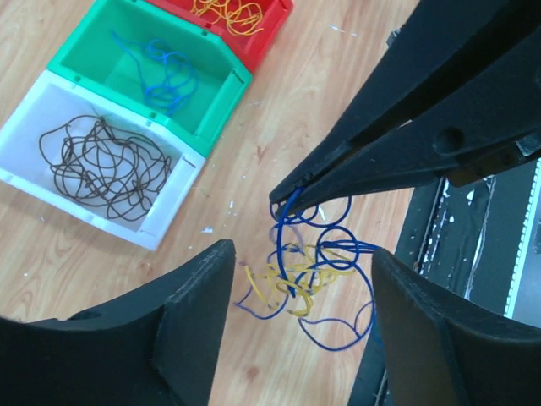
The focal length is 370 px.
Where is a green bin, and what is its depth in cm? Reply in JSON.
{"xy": [91, 61], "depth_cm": 42.0}
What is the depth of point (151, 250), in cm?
42.9
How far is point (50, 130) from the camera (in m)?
0.400
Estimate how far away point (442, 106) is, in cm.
11.0
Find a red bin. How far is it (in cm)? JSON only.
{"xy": [248, 46], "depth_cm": 44.6}
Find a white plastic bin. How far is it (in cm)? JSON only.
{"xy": [56, 101], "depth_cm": 39.2}
